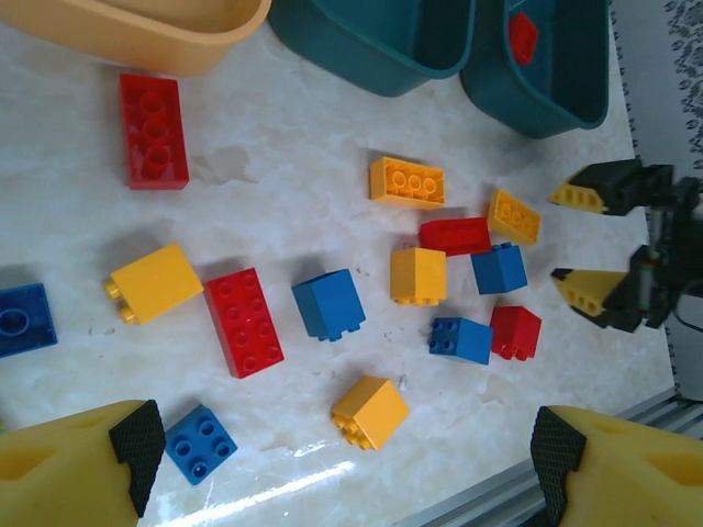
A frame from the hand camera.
Q: Please say whether the blue lego at (x=199, y=445) appears left or right of the blue brick at (x=25, y=315) in the photo.
[A] right
[B] left
A: A
Q: On which side of the yellow lego at (x=159, y=280) does the gripper appear in the picture, right or left?
[A] right
[B] left
A: A
Q: Picture-wise, does getting the blue brick at (x=25, y=315) to the blue lego at (x=199, y=445) require moving it down or up?
[A] up
[B] down
A: B
Q: Judging by the image, which way, down or up, should the blue lego at (x=199, y=445) go to reach the yellow lego at (x=159, y=280)?
[A] down
[B] up
A: B
